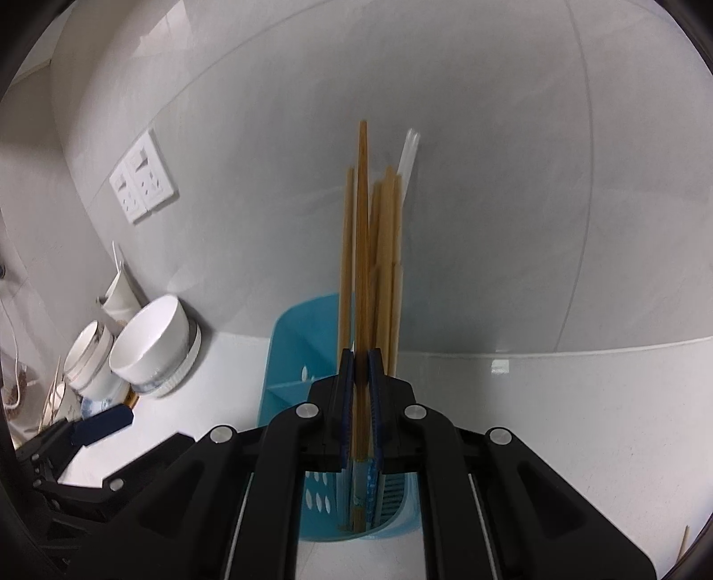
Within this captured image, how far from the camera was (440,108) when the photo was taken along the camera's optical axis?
137 millimetres

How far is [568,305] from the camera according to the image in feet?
0.644

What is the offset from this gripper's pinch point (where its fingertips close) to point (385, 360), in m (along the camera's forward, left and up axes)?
(0.003, -0.010, 0.002)

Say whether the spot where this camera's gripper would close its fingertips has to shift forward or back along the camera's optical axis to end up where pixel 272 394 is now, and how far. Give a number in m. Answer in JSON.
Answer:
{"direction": "forward", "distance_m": 0.026}

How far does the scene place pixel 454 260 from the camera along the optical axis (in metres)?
0.208

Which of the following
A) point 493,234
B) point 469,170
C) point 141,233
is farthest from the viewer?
point 141,233

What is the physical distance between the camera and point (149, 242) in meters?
0.327

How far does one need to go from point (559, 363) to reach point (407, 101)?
277mm

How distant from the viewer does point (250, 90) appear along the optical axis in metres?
0.155

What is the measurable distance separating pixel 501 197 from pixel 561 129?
2.64 inches

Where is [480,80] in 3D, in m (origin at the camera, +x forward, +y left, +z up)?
(0.116, -0.069, 0.125)

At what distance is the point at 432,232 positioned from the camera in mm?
198

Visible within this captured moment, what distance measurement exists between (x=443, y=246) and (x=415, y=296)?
5.9 cm

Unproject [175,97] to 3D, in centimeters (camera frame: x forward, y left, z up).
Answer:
(16.5, 17.8, 18.3)

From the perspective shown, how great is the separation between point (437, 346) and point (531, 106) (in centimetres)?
23.9

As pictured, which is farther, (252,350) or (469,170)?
(252,350)

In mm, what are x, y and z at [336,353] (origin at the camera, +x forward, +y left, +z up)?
(222, 23, -52)

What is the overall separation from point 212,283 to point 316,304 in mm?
216

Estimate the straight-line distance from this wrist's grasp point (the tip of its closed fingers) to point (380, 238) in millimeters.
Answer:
63

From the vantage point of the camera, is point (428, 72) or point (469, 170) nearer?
point (428, 72)

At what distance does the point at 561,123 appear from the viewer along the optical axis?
0.114 metres

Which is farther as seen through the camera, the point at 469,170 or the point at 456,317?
the point at 456,317

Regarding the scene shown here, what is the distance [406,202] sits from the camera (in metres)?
0.189

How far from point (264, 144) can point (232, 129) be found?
0.118 feet

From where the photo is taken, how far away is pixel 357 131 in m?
0.163

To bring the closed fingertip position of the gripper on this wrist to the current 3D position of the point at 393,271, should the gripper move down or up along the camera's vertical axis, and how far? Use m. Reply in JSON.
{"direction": "up", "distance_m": 0.046}

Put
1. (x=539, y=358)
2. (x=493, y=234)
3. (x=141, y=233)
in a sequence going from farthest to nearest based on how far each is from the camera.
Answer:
(x=141, y=233) → (x=539, y=358) → (x=493, y=234)
